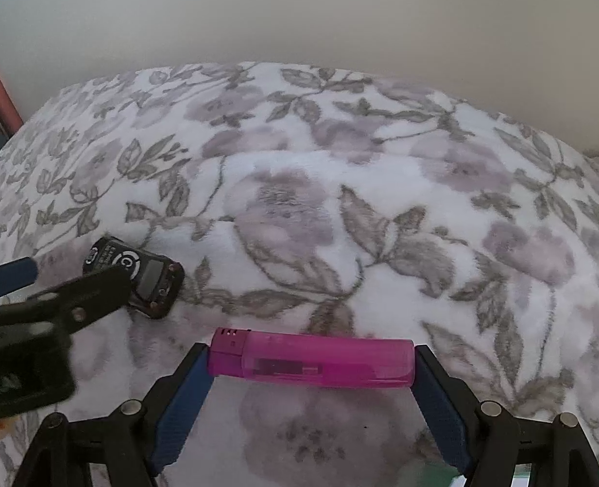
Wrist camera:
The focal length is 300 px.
**Question:** Tell me the distance from the camera to the floral blanket at (400, 215). I need it in centimeters. Tell me briefly.
**Answer:** The depth is 16.1 cm.

**Question:** Tell me the distance from the camera to the car at (142, 276). I need it in centimeters. Tell me briefly.
**Answer:** The depth is 13.1 cm.

**Question:** Tell me the distance from the camera to the surface at (465, 341). I need it in centimeters. Tell me briefly.
**Answer:** The depth is 12.0 cm.

**Question:** Tell me the distance from the camera to the surface at (365, 405). I need it in centimeters. Tell me briefly.
**Answer:** The depth is 11.1 cm.

**Question:** Tell me the distance from the camera to the pink translucent lighter at (312, 359). I need it in centimeters. Tell me briefly.
**Answer:** The depth is 10.4 cm.

**Question:** Tell me the distance from the camera to the surface at (545, 380). I need it in centimeters. Tell me briefly.
**Answer:** The depth is 10.1 cm.

